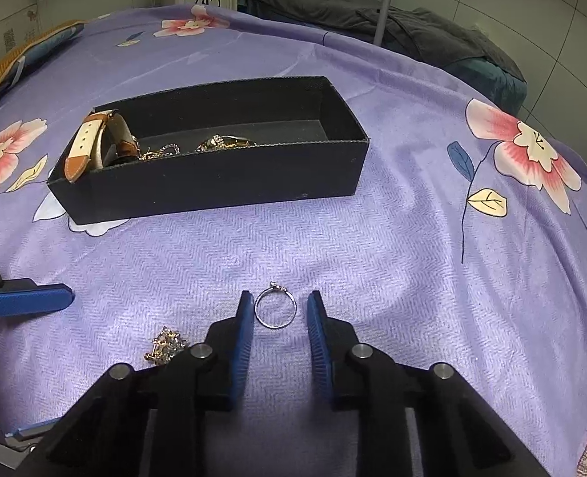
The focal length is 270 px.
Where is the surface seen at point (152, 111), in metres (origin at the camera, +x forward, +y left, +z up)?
(0.183, 0.113, 0.103)

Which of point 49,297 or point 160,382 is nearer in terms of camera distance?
point 160,382

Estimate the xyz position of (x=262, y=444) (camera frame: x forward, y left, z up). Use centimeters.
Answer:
(8.7, 1.1, -8.3)

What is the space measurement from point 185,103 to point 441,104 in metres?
0.258

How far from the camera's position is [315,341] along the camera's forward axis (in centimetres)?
9.6

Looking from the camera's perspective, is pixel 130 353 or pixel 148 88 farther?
pixel 148 88

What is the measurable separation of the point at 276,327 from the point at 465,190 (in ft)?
0.558

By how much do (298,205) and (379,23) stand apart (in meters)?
0.396

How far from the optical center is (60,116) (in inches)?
8.55

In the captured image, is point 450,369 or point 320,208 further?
point 320,208

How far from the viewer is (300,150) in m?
0.137

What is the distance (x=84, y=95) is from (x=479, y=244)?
45.3cm

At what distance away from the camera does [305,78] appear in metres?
0.188

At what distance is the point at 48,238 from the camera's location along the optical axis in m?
0.134

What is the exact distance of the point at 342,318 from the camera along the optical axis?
0.121m

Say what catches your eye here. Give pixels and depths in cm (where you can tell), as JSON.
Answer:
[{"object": "silver ring", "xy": [275, 307]}, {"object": "tan-strapped watch", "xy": [86, 150], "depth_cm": 11.3}, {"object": "black box", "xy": [213, 188], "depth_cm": 14.8}, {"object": "gold brooch", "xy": [164, 345], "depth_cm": 10.6}]

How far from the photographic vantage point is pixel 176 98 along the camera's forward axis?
0.179 meters

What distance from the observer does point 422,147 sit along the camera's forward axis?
206 millimetres
